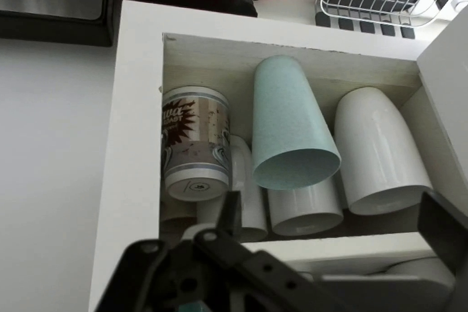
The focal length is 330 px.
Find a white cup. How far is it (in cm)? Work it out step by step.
Pixel: (306, 214)
Edges: (270, 215), (339, 202)
Span in the image = sqrt((339 - 270)**2 + (215 - 202)**2) = 70 px
Physical span ~ 8.6 cm
Depth = focal length * physical span / span in the image = 330 * 8.6 / 70 = 40.5 cm
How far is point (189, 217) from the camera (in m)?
0.46
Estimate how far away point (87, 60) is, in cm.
64.7
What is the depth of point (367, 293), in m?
0.09
